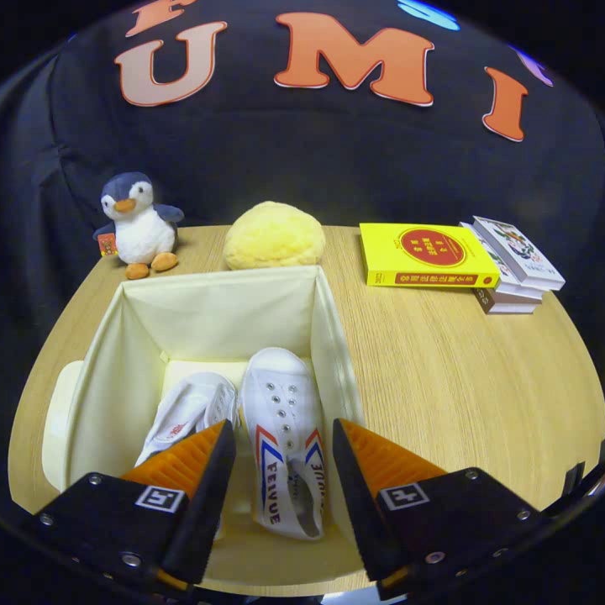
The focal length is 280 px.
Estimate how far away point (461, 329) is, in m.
0.383
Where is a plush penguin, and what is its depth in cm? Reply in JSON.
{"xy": [139, 223], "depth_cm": 43.0}
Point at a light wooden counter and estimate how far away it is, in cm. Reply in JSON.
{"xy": [458, 378], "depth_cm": 32.1}
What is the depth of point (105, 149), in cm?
52.5
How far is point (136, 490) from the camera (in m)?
0.063
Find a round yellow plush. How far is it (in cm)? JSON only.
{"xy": [274, 236], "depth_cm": 38.8}
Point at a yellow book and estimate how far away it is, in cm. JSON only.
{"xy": [424, 255], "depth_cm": 44.0}
